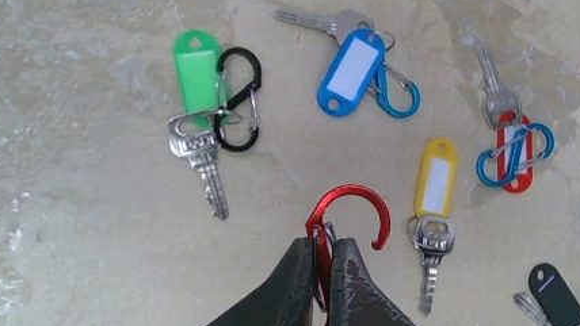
**Question:** Is the blue-tag key at 358,60 less than 0.044 metres wide from edge to edge? Answer yes or no.
**Answer:** yes

**Question:** Compared with the green-tagged key at 195,49, is the yellow-tagged key at 434,195 on the right or the left in the picture?
**Answer:** right

**Question:** To bring the green-tagged key at 195,49 to the red carabiner clip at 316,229, should the robot move it toward the left or the right side of the image?
**Answer:** right

**Question:** From the camera's view, to reach the blue-tag key at 358,60, which way must the green-tagged key at 195,49 travel horizontally?
**Answer:** right

**Question:** When the red carabiner clip is the comparison point, does the yellow-tagged key at 434,195 sit farther from the camera or closer to it?
**Answer:** farther

**Question:** Fingers open to 0.007 metres. Is the green-tagged key at 195,49 too wide for them? Answer yes or no.
**Answer:** yes

**Question:** Does moving the blue-tag key at 358,60 to where the red carabiner clip is mean moving it farther from the camera or closer to the camera?
**Answer:** closer

